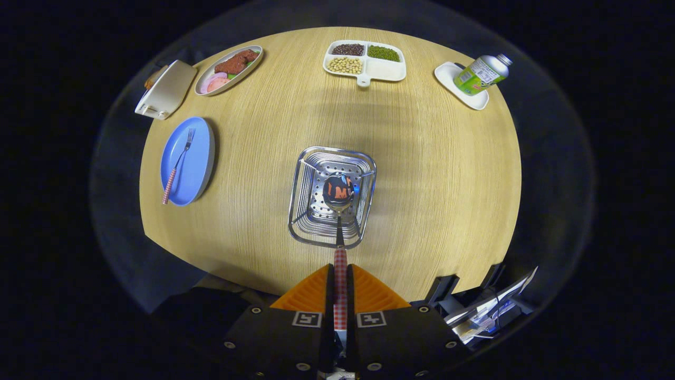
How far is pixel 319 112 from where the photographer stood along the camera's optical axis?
0.251 meters

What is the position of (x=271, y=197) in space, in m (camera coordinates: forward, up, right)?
(0.265, 0.000, -0.115)

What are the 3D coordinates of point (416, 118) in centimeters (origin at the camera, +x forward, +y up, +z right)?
(24.5, 15.2, 12.6)

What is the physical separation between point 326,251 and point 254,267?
0.517 feet

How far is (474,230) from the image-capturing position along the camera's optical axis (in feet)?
0.845

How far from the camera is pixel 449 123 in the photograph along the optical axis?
24.2 cm

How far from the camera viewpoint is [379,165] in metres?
0.254

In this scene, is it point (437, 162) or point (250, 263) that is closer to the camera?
point (437, 162)

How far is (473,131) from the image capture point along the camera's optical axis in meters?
0.240

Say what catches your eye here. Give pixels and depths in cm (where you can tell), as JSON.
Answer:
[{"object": "wire cutlery holder", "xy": [308, 211]}, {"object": "spoon", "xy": [338, 198], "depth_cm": 24.5}, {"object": "blue plate", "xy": [198, 163], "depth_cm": 25.7}, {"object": "round wooden table", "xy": [422, 174], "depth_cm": 25.2}, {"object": "green can", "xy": [481, 75]}, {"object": "white box", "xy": [166, 89]}]

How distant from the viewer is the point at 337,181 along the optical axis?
0.804 ft

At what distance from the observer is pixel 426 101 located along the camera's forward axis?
9.44 inches

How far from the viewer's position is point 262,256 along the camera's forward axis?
0.279m

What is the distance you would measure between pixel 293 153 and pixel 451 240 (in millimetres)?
324

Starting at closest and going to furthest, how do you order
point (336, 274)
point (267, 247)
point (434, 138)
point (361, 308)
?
point (361, 308) → point (336, 274) → point (434, 138) → point (267, 247)

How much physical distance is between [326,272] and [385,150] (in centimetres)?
21.2

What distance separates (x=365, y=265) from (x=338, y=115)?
28.9 cm

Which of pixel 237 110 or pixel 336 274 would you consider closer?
pixel 336 274
